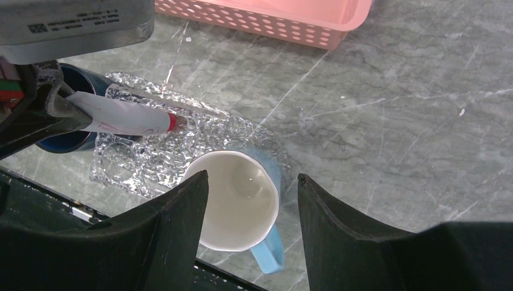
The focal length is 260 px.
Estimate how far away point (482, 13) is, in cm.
28.1
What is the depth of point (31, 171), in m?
0.367
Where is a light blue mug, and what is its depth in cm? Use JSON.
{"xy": [239, 230], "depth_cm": 24.0}
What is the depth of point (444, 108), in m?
0.289
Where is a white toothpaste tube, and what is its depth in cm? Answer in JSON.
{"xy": [121, 117], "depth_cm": 22.4}
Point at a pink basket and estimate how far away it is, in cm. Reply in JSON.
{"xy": [316, 23], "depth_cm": 22.5}
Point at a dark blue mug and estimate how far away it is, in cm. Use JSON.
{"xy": [55, 143], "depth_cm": 26.4}
